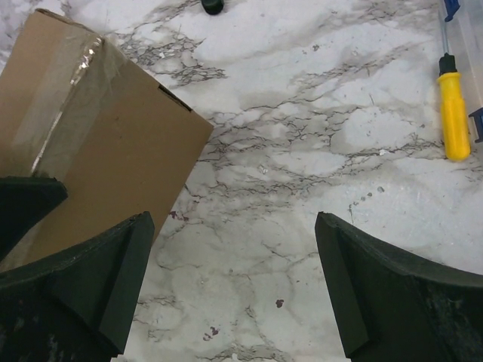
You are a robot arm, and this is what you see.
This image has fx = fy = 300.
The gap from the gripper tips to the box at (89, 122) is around 11.1 cm.
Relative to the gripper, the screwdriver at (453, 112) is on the right.
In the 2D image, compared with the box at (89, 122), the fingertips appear lower.
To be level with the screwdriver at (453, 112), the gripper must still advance 14.1 cm.
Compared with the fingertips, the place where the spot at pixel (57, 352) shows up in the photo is lower.
